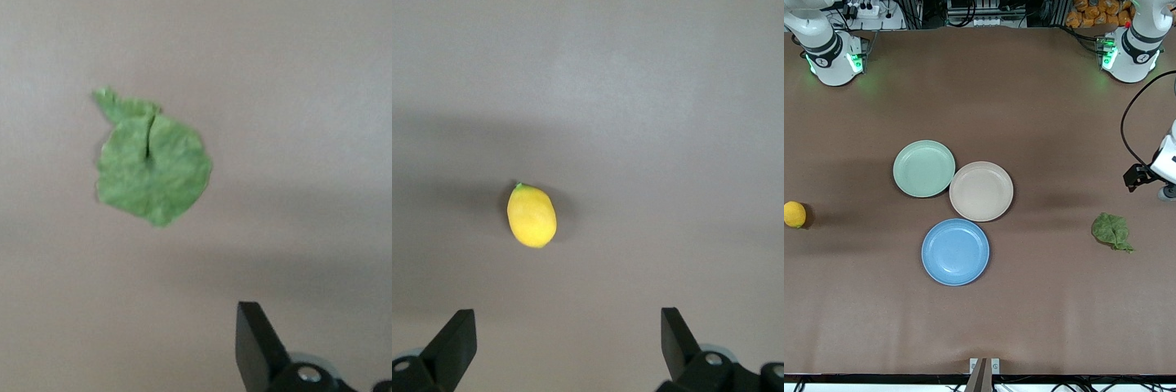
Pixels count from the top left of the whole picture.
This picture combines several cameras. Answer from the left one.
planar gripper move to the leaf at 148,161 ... Right by 20 mm, up by 39 mm.
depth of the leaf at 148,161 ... 408 mm.
